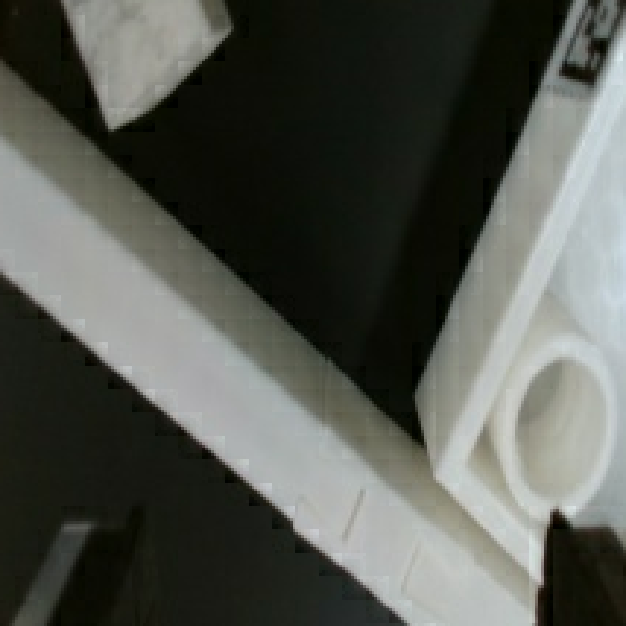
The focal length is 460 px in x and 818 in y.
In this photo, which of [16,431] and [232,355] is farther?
[16,431]

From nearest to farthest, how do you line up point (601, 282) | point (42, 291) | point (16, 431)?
1. point (42, 291)
2. point (601, 282)
3. point (16, 431)

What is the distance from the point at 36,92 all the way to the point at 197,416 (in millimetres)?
78

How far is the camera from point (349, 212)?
151 millimetres

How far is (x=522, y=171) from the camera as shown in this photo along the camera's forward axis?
5.44 inches

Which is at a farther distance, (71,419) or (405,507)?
(71,419)

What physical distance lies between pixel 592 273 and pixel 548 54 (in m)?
0.042

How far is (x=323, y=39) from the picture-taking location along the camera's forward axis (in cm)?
14.2

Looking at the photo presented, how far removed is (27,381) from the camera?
165mm

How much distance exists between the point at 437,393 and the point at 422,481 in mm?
17

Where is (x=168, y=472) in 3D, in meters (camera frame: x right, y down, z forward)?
(-0.052, 0.032, 0.169)

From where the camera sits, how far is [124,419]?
0.166 m

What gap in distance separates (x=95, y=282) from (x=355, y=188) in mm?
78

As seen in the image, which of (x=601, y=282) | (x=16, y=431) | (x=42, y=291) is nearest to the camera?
(x=42, y=291)

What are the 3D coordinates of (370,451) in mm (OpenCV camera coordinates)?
(18, 24, 142)

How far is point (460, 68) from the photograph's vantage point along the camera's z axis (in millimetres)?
142

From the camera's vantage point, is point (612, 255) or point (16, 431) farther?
point (16, 431)

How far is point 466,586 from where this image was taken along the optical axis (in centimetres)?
14.1

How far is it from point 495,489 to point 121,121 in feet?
0.392

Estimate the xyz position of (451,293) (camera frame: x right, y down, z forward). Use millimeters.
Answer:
(47, -4, 154)

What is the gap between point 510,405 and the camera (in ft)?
0.426

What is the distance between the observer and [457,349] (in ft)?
0.469

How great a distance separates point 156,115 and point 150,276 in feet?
0.119
